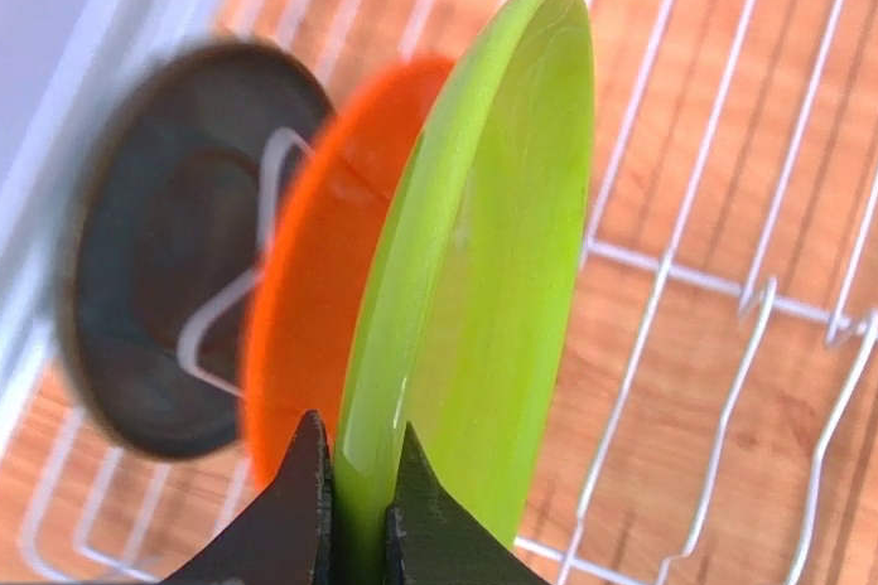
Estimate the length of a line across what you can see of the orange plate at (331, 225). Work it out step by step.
True size ≈ 10.4 cm
Edge pixels: (256, 480), (388, 70)
Size in the image = sqrt((388 - 256)^2 + (480 - 70)^2) = 431 px
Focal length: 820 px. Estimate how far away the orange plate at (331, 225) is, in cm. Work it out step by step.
Distance = focal length * true size / size in the image = 820 * 10.4 / 431 = 19.8 cm
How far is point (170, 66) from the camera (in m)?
0.22
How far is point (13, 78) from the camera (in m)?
0.36
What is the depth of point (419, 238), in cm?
11.1
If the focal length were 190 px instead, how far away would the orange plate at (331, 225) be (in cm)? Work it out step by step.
Distance = focal length * true size / size in the image = 190 * 10.4 / 431 = 4.6 cm
